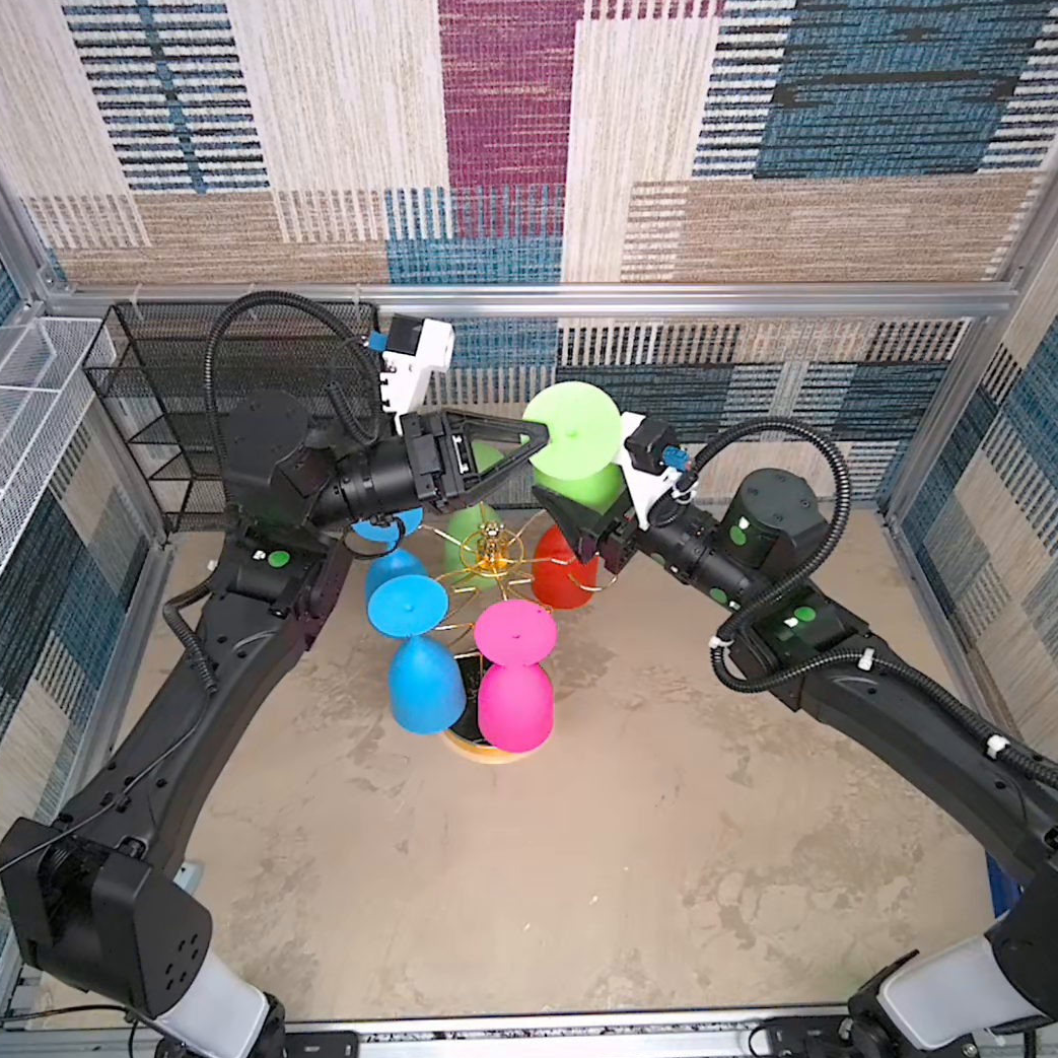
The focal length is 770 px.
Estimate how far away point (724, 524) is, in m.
0.578
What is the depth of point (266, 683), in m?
0.530
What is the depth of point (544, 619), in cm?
71.6
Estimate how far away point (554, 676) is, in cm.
103.9
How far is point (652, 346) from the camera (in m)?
1.048
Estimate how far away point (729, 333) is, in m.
1.037
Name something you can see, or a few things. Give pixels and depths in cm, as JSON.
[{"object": "pink wine glass", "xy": [515, 634], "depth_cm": 71.0}, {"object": "gold wine glass rack", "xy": [487, 573], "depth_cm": 77.7}]
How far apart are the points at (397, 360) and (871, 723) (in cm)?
42.9
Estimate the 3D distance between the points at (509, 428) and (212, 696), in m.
0.274
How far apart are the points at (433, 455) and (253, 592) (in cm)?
15.7
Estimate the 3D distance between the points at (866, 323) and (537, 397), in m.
0.675
